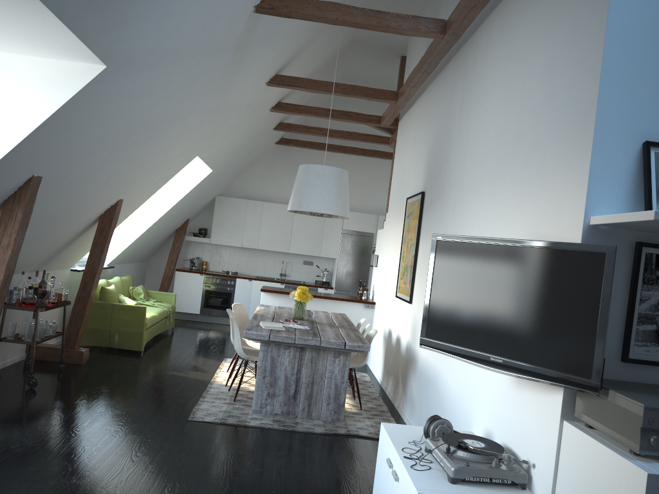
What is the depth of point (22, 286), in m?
5.33
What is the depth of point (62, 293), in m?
5.78
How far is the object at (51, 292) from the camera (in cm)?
553.7
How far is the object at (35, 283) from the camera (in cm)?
575.6
